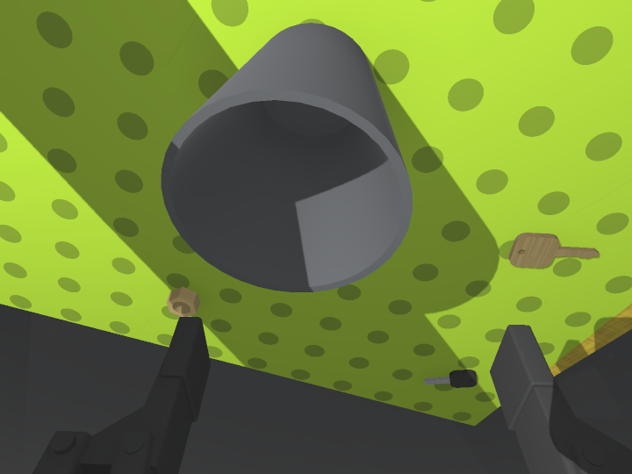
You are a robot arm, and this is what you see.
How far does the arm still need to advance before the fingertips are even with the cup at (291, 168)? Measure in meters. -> Roughly 0.099 m.
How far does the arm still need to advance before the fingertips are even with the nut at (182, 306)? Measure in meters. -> Roughly 0.141 m.
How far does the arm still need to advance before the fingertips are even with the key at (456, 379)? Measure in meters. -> Roughly 0.134 m.
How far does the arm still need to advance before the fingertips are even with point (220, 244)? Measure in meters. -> Roughly 0.044 m.
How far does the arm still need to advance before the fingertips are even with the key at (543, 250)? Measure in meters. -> Roughly 0.121 m.
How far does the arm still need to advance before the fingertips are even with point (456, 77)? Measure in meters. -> Roughly 0.122 m.
